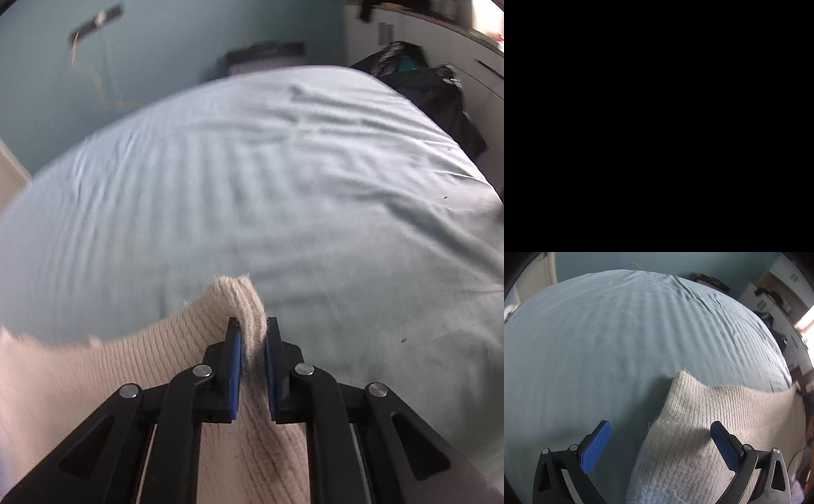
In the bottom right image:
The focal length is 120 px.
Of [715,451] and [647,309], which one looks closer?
[715,451]

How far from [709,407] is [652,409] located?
0.070 metres

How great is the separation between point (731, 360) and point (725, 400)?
11.4cm

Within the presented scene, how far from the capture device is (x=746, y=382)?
0.201 m

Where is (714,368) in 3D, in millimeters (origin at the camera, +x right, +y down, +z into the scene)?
(93, -31, 188)

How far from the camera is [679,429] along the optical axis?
0.110 meters

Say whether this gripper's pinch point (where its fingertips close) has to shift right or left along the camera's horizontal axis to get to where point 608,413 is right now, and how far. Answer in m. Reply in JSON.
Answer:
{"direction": "left", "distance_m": 0.059}

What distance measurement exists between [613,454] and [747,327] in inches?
20.80

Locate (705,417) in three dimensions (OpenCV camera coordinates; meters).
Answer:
(0.052, 0.036, 0.126)

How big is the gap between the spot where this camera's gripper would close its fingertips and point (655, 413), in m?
0.008

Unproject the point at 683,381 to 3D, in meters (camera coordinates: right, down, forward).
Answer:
(0.029, -0.005, 0.146)

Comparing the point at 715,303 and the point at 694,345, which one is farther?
the point at 715,303

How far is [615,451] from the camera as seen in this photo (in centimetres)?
10.9

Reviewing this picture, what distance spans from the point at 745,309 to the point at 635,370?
27.72 inches

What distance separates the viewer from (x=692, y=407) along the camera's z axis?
130mm

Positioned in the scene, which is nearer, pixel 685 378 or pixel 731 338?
pixel 685 378

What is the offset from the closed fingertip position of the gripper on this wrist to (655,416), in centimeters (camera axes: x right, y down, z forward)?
(-0.6, 0.1, 0.4)

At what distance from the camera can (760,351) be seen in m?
0.276

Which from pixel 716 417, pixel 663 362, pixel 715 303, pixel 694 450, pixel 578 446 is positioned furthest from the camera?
pixel 715 303

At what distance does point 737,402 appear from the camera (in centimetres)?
14.6

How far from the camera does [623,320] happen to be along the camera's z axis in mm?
176

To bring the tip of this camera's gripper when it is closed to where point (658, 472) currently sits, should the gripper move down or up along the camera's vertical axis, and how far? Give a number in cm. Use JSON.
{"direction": "down", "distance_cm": 4.3}

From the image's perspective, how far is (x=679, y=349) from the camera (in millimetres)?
181

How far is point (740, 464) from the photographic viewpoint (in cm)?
5.1

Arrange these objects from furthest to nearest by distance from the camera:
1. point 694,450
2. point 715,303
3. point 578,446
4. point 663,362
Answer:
point 715,303
point 663,362
point 694,450
point 578,446

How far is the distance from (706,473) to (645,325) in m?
0.223

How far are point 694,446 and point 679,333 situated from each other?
177 millimetres
